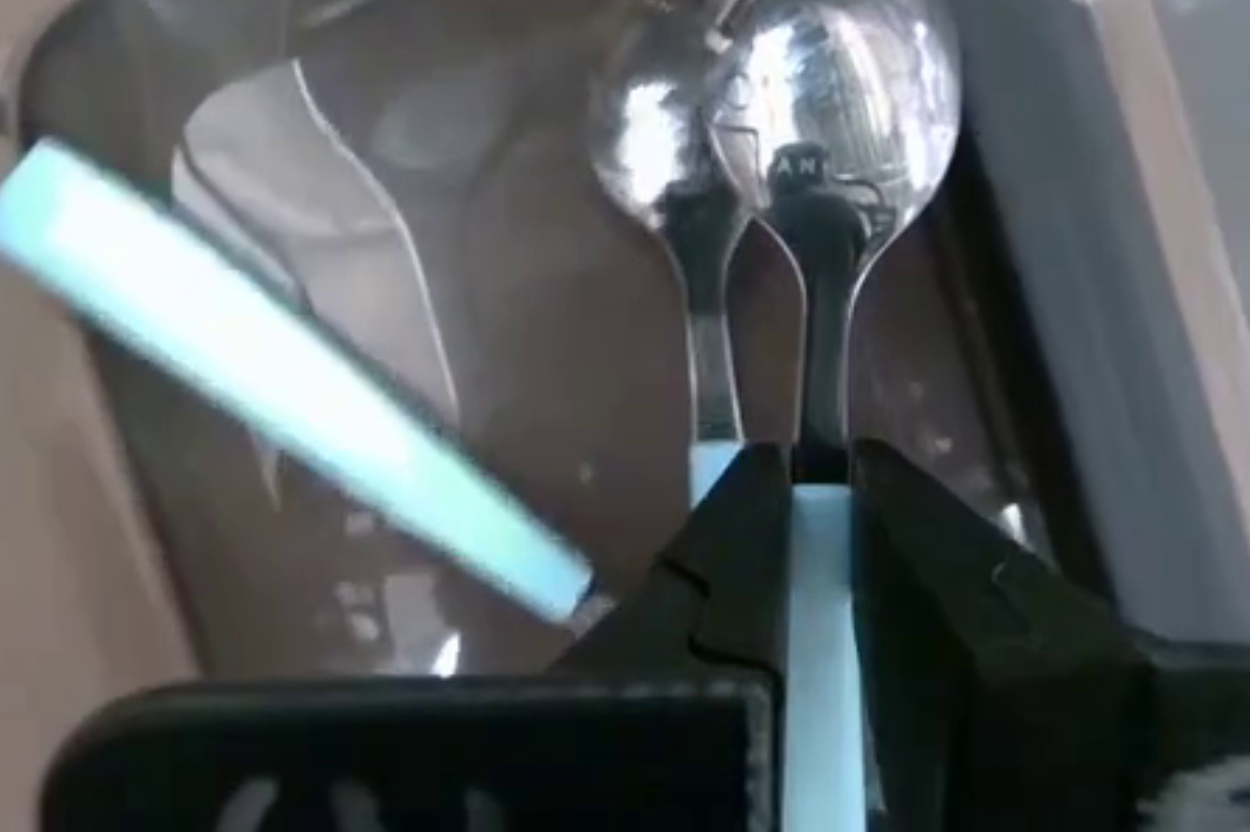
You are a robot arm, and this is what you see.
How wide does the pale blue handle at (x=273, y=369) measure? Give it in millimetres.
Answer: My estimate is 15 millimetres.
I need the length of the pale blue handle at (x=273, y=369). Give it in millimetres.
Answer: around 89 millimetres
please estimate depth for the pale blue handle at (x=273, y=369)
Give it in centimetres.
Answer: That's 11.8 centimetres.
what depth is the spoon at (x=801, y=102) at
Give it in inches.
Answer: It's roughly 4.3 inches from the lens.
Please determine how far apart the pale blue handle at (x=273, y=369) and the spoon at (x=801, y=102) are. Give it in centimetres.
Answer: I get 7.6 centimetres.
